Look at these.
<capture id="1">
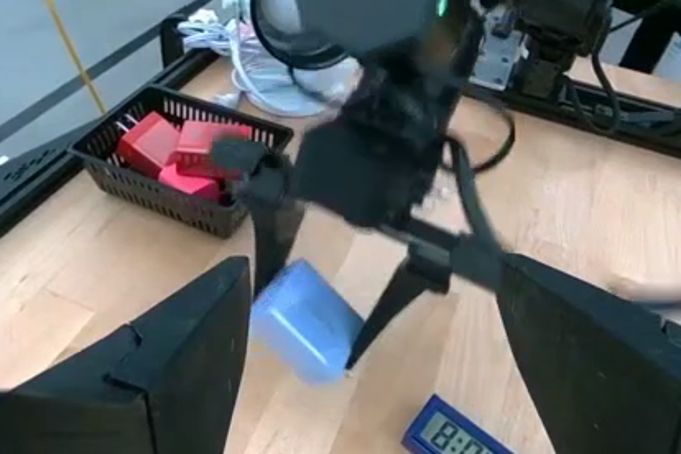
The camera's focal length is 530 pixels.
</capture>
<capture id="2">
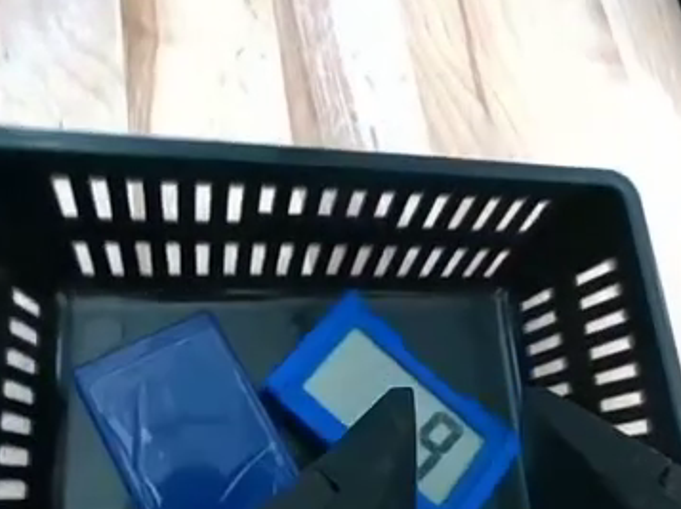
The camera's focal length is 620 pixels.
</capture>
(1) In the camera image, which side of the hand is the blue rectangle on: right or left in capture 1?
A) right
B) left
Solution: A
